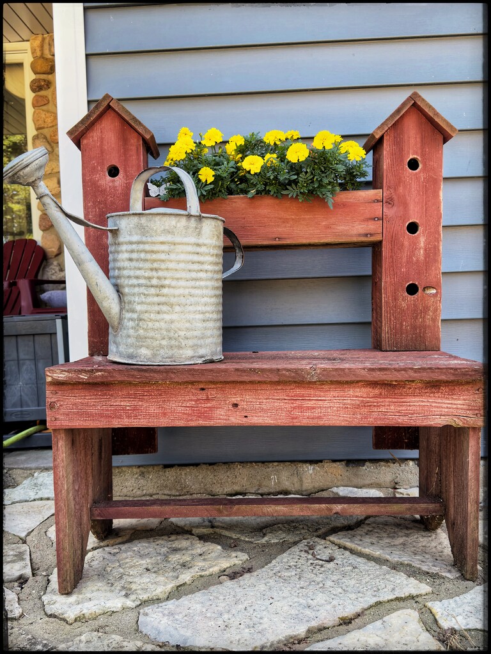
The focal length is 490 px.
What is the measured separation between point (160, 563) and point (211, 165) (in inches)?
49.0

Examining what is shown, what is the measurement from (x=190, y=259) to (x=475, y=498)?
1.00 meters

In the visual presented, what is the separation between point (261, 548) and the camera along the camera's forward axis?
5.03 feet

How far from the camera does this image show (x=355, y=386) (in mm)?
1287

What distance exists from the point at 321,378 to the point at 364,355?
0.31 metres

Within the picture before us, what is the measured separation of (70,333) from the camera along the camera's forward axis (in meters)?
1.98

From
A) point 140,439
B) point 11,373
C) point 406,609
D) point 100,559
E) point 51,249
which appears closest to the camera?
point 406,609

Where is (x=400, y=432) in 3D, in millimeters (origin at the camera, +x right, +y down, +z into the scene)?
(547, 371, 1721)

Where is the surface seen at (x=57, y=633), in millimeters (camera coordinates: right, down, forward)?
(-438, 717, 1137)

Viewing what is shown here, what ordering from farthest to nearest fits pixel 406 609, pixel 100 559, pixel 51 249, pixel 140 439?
pixel 51 249, pixel 140 439, pixel 100 559, pixel 406 609

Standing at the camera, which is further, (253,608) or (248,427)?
(248,427)

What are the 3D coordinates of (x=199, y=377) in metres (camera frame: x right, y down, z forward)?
(-0.12, 0.13, 1.27)

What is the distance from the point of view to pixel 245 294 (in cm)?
198

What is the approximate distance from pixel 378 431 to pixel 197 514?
2.28 ft

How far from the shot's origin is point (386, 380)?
128cm

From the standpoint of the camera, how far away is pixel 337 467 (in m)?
2.02

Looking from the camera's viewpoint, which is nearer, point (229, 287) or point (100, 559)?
point (100, 559)

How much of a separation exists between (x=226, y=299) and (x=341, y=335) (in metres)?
0.49

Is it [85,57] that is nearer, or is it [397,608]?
[397,608]

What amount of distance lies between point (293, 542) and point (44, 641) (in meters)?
0.76

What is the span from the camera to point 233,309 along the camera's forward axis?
1983 millimetres

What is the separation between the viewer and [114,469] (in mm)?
2020

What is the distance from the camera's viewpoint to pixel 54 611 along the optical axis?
47.7 inches
